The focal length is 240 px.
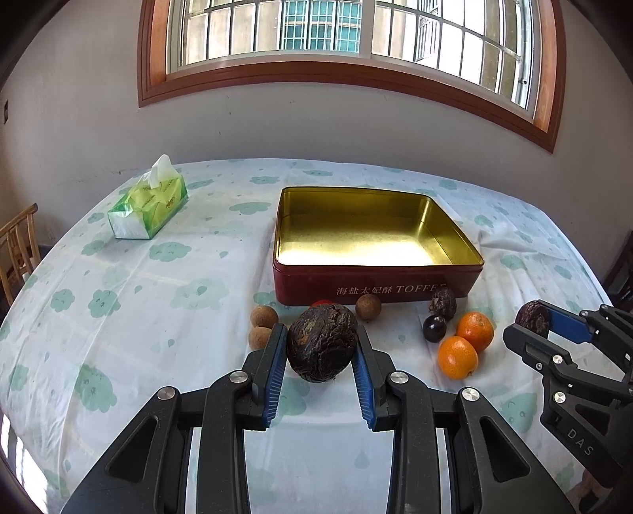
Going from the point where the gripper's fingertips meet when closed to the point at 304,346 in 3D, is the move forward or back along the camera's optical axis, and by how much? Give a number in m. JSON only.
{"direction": "back", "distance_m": 0.034}

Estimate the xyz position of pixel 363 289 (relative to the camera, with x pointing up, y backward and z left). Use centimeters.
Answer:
(-2.1, -23.2, -4.4)

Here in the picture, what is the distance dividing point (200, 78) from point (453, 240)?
801 mm

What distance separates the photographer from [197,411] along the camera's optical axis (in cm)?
6.2

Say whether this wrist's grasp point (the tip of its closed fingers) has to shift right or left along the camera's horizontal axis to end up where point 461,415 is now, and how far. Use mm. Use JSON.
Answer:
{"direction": "right", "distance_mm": 46}

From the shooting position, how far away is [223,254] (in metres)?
0.296

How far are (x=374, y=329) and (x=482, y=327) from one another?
10.9 cm

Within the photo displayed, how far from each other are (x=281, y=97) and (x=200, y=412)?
29.48 inches

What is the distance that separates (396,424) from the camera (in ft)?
0.209

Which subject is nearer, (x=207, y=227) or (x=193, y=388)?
(x=193, y=388)

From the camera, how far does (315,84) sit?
54.7cm

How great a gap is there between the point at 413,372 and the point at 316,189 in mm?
274

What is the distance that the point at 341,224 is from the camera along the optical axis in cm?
36.0

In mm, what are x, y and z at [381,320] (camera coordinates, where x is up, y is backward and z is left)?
(-52, -232, -63)

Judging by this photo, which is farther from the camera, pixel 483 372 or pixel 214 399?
pixel 483 372

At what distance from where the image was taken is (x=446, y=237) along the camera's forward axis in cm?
31.8

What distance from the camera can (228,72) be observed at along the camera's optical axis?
508 millimetres

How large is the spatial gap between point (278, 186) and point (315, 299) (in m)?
0.307

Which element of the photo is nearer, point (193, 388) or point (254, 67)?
point (193, 388)

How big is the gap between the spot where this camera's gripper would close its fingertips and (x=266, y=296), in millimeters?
129

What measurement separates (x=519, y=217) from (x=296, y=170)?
23.94 inches

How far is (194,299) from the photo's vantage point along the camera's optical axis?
0.237m

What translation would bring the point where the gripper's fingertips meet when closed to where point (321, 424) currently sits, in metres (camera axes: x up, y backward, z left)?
(-0.082, -0.024, -0.003)

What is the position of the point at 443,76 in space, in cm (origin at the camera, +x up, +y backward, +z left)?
(63.4, -53.7, -41.7)

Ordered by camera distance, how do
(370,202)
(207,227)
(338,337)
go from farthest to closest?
(370,202) → (207,227) → (338,337)

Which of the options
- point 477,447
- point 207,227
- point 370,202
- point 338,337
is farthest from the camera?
point 370,202

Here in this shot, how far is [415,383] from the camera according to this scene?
0.074 m
